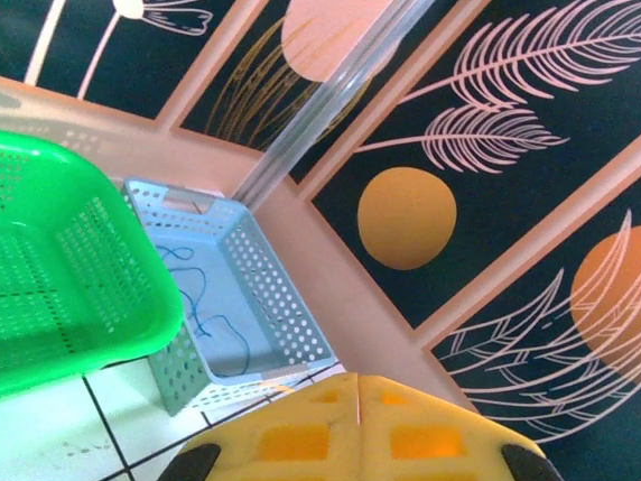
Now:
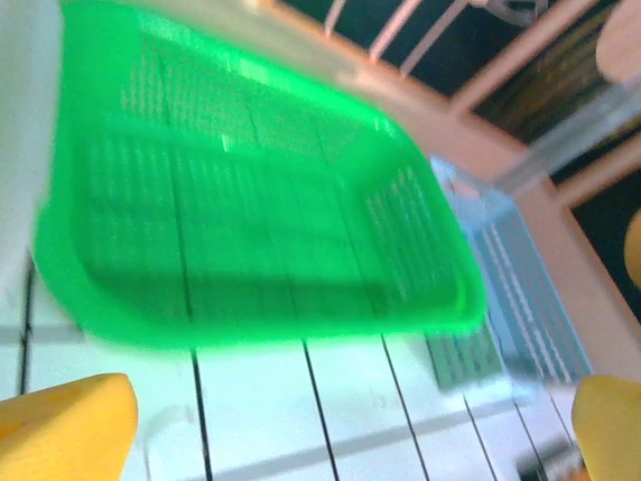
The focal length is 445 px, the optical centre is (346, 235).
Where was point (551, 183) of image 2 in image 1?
[293, 181]
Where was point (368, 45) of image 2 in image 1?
[22, 74]
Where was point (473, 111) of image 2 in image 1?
[182, 127]
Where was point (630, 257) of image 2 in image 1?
[363, 233]
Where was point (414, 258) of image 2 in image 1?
[112, 287]
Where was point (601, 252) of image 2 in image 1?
[342, 235]
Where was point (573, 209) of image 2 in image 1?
[313, 200]
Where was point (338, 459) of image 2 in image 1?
out of view
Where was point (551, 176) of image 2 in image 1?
[292, 175]
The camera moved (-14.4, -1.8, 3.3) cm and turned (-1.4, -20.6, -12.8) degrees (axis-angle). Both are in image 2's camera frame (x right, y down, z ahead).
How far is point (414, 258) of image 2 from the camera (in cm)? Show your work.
In image 1: (112, 287)
Lens distortion: small
Corrected for the turn = (112, 287) rotated by (1.4, 20.6, 12.8) degrees = (286, 240)
Parallax in x = 286 - 414 = -128 px
Pixels from centre = 286 - 346 = -60 px
Depth = (focal length * move right - pixels from centre * move ahead) / parallax = (445 * (-14.4) - (-60) * 3.3) / (-128) = (-6408 - (-198)) / (-128) = -6210 / (-128) = 48.5 cm
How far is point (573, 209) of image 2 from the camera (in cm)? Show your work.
In image 1: (313, 200)
Lens distortion: small
Corrected for the turn = (313, 200) rotated by (1.4, 20.6, 12.8) degrees = (486, 199)
Parallax in x = 486 - 573 = -87 px
Pixels from centre = 486 - 346 = 140 px
Depth = (focal length * move right - pixels from centre * move ahead) / parallax = (445 * (-14.4) - 140 * 3.3) / (-87) = (-6408 - 462) / (-87) = -6870 / (-87) = 79.0 cm
